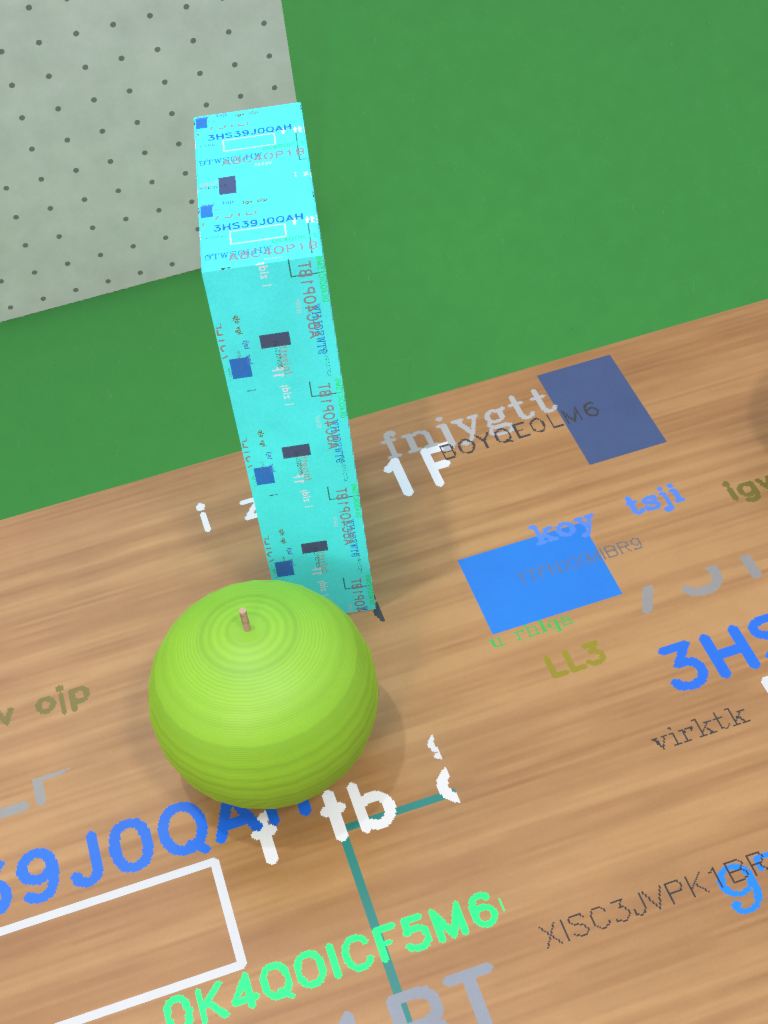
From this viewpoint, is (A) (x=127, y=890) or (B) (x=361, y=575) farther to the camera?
(B) (x=361, y=575)

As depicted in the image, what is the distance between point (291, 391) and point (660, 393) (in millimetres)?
225

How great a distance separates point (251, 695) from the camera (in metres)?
0.491

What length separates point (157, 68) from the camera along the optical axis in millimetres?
1823

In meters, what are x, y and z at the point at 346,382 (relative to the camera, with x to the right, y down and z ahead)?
(-0.047, -0.164, 1.874)

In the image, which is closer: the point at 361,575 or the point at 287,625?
the point at 287,625

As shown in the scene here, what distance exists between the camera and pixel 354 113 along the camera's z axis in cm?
228.2

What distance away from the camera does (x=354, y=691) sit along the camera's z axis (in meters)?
0.507

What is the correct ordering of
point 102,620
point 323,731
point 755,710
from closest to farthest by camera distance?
point 323,731
point 755,710
point 102,620

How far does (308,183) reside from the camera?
1.614ft

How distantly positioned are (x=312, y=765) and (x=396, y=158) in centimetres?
179.7

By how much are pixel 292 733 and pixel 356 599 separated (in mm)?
109

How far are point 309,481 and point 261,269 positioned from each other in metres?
0.098

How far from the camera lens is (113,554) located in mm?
633

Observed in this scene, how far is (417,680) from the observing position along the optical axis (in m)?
0.575

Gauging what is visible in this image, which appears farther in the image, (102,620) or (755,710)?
(102,620)

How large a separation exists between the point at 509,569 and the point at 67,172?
143.0 cm

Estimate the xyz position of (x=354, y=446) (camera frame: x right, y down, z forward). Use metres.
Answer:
(-0.013, -0.029, 0.664)

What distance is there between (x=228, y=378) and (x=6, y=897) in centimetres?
20.2

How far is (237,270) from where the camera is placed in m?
0.467

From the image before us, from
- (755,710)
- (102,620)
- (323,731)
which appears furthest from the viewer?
(102,620)

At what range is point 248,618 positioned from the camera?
1.660 ft

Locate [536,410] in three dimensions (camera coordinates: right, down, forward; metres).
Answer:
(0.069, -0.046, 0.669)
